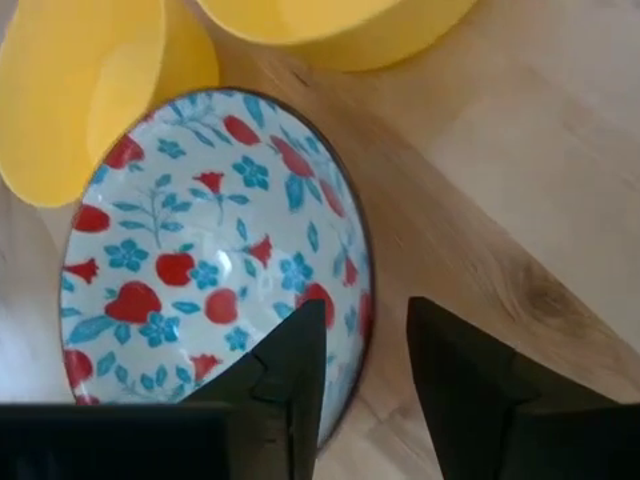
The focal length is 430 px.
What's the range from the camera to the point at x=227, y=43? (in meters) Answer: around 0.207m
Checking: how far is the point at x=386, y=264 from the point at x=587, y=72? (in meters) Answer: around 0.089m
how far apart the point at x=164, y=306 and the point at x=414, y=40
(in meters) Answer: around 0.135m
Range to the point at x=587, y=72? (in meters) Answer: around 0.132m
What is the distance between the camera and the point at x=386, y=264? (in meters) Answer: around 0.156m
